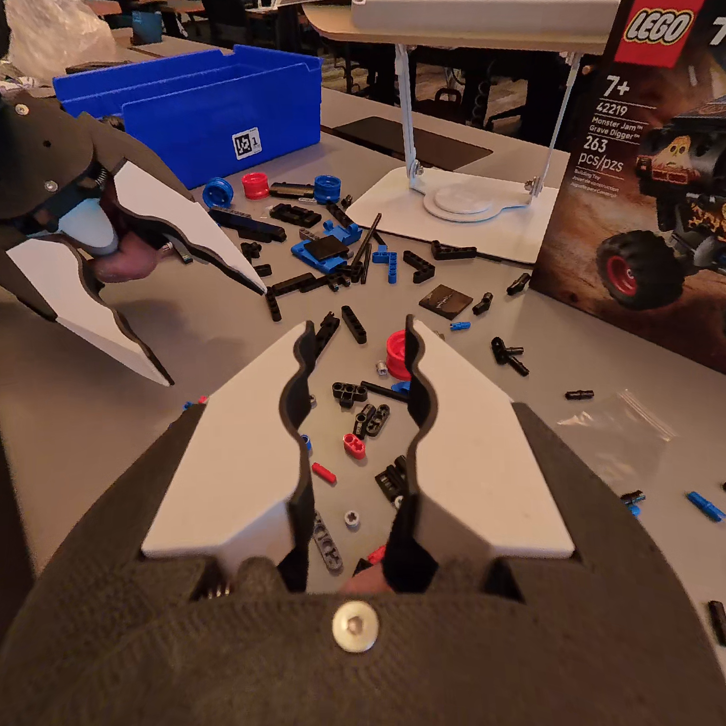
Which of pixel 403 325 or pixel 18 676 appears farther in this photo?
pixel 403 325

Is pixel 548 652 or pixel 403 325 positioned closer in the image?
pixel 548 652

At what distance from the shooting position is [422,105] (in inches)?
92.41

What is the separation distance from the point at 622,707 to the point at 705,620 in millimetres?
184

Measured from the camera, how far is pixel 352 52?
89.84 inches

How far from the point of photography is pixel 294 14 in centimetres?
96.2

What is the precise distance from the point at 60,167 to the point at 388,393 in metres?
0.220

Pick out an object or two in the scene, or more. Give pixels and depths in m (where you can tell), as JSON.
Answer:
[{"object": "blue bin", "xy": [199, 106], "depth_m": 0.434}, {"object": "red wheel hub", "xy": [397, 355]}, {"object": "set box", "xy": [705, 180], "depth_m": 0.206}, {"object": "white stand", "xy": [447, 205], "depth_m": 0.409}, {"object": "small red connector", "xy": [354, 445], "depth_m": 0.223}, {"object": "short red pin", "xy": [324, 473], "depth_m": 0.213}]

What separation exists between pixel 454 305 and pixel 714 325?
16.3 cm

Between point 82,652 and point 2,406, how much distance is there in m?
0.292

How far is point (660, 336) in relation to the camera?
27.1 cm

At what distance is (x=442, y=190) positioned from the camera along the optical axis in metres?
0.432

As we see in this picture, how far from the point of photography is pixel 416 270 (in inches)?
13.17

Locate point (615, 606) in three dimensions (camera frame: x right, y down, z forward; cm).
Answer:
(3.6, 3.5, 5.6)

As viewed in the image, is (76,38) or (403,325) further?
(76,38)

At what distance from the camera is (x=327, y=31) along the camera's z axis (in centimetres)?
32.9

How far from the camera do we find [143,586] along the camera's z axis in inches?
2.25

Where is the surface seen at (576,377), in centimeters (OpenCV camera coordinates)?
(14.3, 1.0, 25.9)
